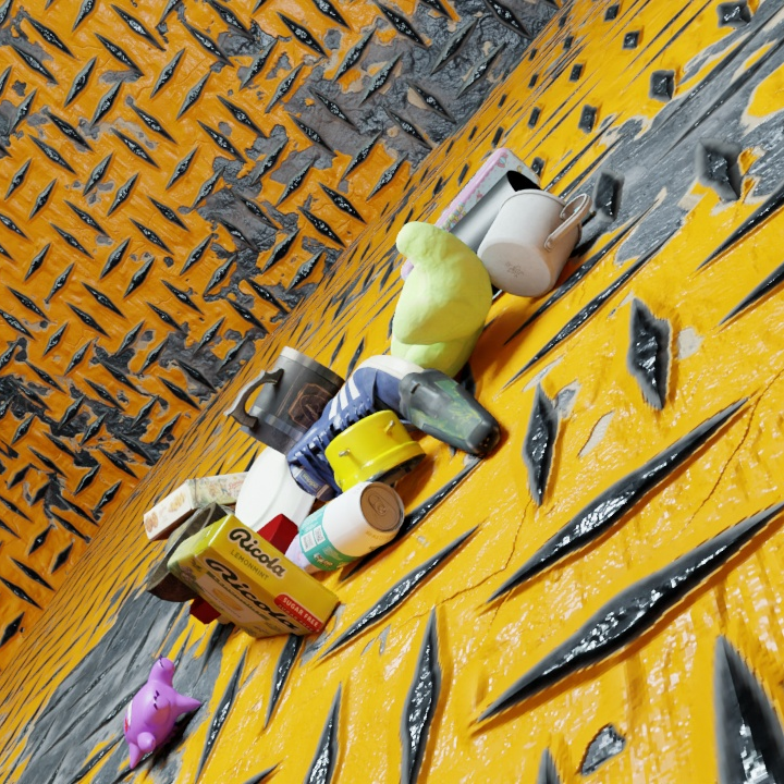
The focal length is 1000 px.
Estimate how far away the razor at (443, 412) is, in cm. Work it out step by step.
Opposite edges: (403, 377), (493, 447)
Real span across the view ≈ 9.7 cm
Span in the image = √((493 - 403)² + (447 - 377)²) = 114 px
Depth = focal length × real span / span in the image = 1000 × 9.7 / 114 = 85.1 cm
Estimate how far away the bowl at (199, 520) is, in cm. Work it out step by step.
Opposite edges: (210, 503), (172, 602)
Real span across the view ≈ 11.6 cm
Span in the image = √((210 - 172)² + (602 - 503)²) = 106 px
Depth = focal length × real span / span in the image = 1000 × 11.6 / 106 = 109.4 cm
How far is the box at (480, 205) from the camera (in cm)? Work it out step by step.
Opposite edges: (522, 161), (457, 238)
Real span across the view ≈ 12.5 cm
Span in the image = √((522 - 457)² + (238 - 161)²) = 101 px
Depth = focal length × real span / span in the image = 1000 × 12.5 / 101 = 123.8 cm
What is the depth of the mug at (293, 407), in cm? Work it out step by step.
Opposite edges: (312, 358), (255, 438)
Real span across the view ≈ 11.0 cm
Span in the image = √((312 - 255)² + (438 - 358)²) = 98 px
Depth = focal length × real span / span in the image = 1000 × 11.0 / 98 = 112.2 cm
